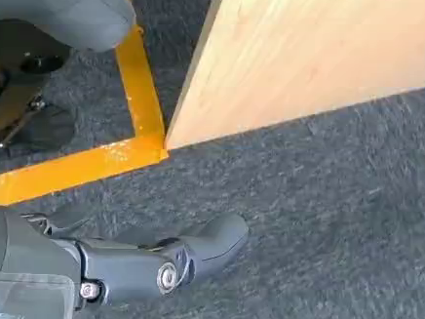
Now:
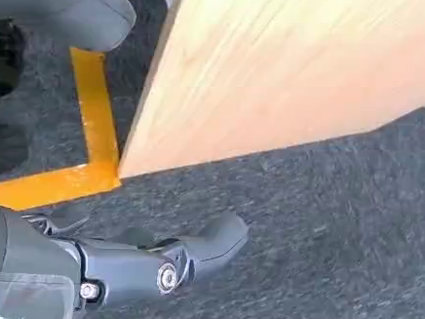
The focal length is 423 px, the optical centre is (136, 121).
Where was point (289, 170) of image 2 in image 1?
[339, 132]
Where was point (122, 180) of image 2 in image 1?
[169, 152]
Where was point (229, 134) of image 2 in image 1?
[278, 97]
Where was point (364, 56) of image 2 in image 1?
[424, 2]
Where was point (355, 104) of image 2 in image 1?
[410, 58]
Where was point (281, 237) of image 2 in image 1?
[334, 201]
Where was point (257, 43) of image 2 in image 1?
out of view
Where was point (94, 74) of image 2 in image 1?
[134, 49]
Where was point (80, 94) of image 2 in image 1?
[122, 69]
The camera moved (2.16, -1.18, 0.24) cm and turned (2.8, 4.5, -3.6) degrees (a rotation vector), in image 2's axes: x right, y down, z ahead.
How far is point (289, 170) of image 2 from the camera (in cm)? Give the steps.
Match in image 1: (339, 132)
Lens distortion: small
Corrected for the turn = (339, 132) rotated by (-2.8, -4.5, 3.6) degrees = (298, 163)
Shift in x = 298 - 289 = 9 px, too small to triangulate
Depth ≈ 84.8 cm
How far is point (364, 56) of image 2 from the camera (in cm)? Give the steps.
Match in image 1: (424, 2)
Lens distortion: too large to triangulate
Depth ≈ 46.4 cm
